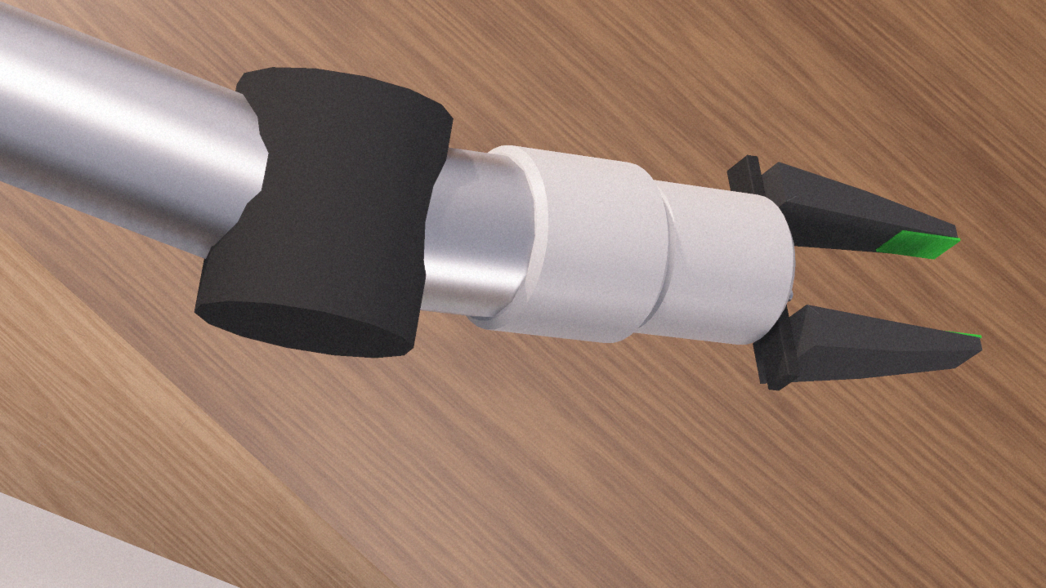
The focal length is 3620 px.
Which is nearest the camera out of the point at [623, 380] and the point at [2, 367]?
point at [2, 367]

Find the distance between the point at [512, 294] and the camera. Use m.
1.31

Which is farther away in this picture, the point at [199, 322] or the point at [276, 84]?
point at [199, 322]

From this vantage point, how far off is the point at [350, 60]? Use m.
2.50

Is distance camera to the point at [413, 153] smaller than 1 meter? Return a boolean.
False

